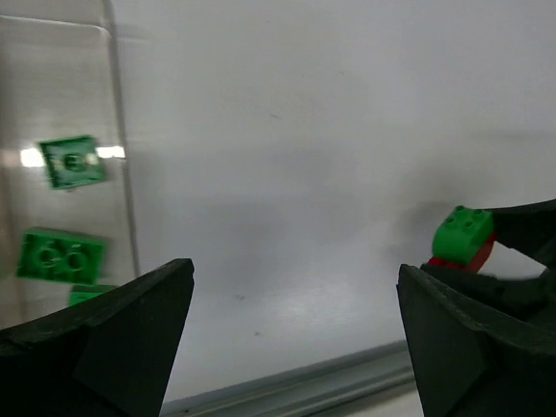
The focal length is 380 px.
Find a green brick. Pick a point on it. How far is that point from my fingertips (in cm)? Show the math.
Where the fingertips would meet: at (292, 270), depth: about 14.9 cm
Green brick: at (465, 229), depth: about 30.2 cm
Forward = object depth - fingertip depth = 30.2 - 14.9 = 15.3 cm
Right of the fingertips: about 13.2 cm
Down from the fingertips: about -1.5 cm
Straight-line distance = sqrt(forward^2 + right^2 + down^2) = sqrt(15.3^2 + 13.2^2 + (-1.5)^2) = 20.3 cm
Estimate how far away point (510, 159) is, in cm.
45.6
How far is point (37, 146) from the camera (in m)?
0.257
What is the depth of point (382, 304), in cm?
40.6
